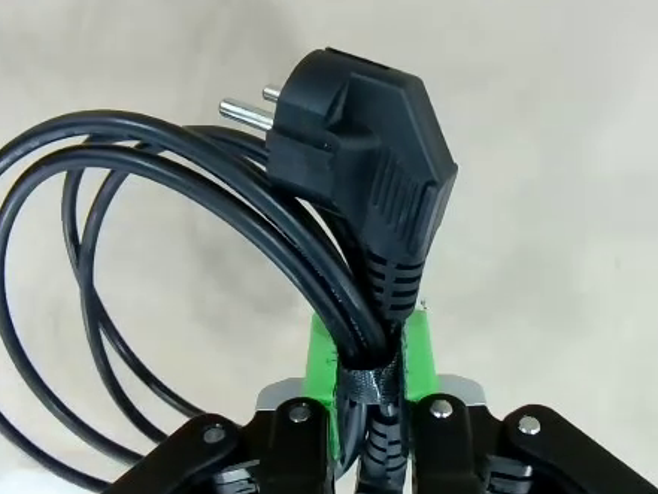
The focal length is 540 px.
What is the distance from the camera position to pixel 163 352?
0.957 feet

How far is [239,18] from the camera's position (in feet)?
0.714

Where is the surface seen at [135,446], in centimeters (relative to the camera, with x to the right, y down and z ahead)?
(-12.9, 13.0, 32.3)

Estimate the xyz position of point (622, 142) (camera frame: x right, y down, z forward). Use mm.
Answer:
(137, -50, 225)

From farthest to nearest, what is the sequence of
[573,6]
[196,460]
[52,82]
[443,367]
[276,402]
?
1. [443,367]
2. [52,82]
3. [573,6]
4. [276,402]
5. [196,460]

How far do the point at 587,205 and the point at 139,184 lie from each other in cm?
21.7

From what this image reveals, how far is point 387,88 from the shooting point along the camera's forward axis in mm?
108

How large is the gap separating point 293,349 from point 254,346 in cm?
2.1

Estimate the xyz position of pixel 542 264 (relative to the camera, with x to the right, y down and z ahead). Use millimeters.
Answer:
(105, 9, 254)

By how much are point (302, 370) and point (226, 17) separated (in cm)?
18.3

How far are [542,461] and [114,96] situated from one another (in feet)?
0.756

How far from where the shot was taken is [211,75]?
0.751ft

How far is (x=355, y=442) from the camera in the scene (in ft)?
0.483

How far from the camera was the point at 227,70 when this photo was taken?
228mm

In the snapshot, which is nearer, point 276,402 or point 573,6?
point 276,402

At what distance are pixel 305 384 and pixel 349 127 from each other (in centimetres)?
5.9

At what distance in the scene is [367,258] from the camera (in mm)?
132

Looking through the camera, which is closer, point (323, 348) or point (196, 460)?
point (196, 460)

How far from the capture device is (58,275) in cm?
27.7

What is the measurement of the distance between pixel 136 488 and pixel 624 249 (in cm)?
24.7

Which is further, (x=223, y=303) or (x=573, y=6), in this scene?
(x=223, y=303)

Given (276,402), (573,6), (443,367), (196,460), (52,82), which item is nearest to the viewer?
(196,460)

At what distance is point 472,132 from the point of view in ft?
0.755
